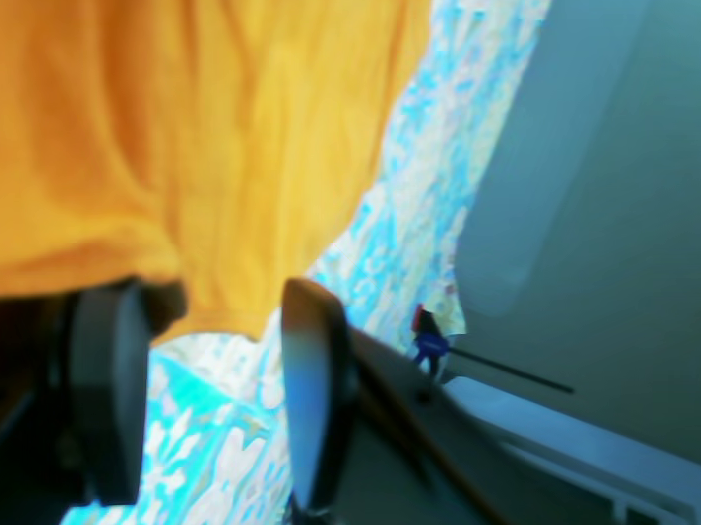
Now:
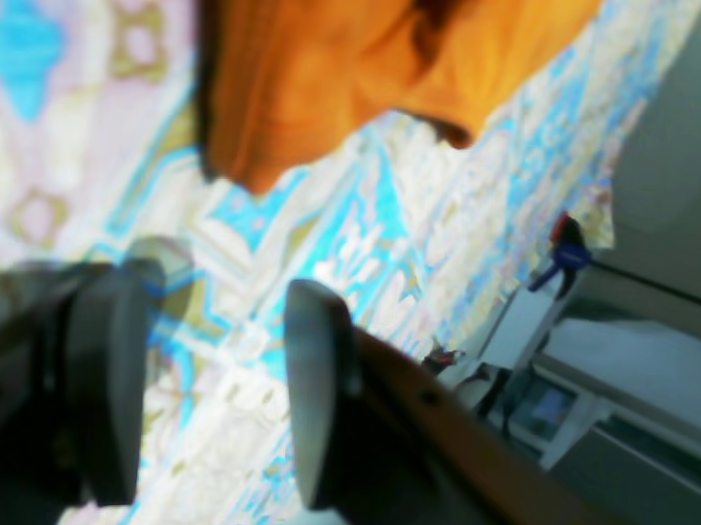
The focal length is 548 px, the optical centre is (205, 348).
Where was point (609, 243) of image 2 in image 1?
[462, 329]
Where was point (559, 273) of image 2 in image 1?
[425, 360]
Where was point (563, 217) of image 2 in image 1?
[418, 310]
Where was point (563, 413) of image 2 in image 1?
hidden
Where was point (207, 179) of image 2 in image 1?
out of view
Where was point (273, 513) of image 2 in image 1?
out of view
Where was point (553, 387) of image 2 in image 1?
hidden
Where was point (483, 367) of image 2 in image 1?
hidden
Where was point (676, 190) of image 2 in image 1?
[508, 281]
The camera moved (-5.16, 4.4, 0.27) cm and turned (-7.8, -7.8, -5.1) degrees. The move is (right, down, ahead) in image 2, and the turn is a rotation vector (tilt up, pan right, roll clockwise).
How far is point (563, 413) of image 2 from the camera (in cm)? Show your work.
In image 1: hidden, so can't triangulate
Depth ≈ 302.5 cm
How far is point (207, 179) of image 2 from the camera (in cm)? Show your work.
In image 1: out of view, so can't triangulate
Depth ≈ 12.6 cm
